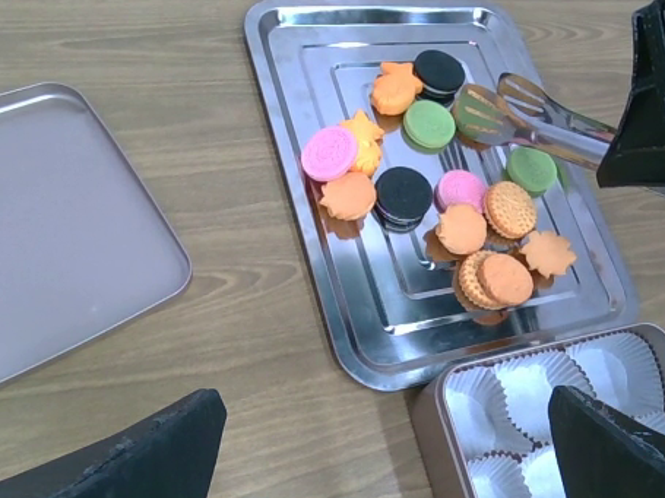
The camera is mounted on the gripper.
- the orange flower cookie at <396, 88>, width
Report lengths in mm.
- Approx. 43 mm.
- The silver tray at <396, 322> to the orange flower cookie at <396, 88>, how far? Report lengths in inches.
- Approx. 8.0 in.
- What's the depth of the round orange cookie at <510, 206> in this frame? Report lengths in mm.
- Approx. 460 mm.
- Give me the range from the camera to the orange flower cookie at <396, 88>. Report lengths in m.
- Approx. 0.472 m.
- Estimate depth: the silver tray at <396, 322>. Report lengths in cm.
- Approx. 41.5 cm.
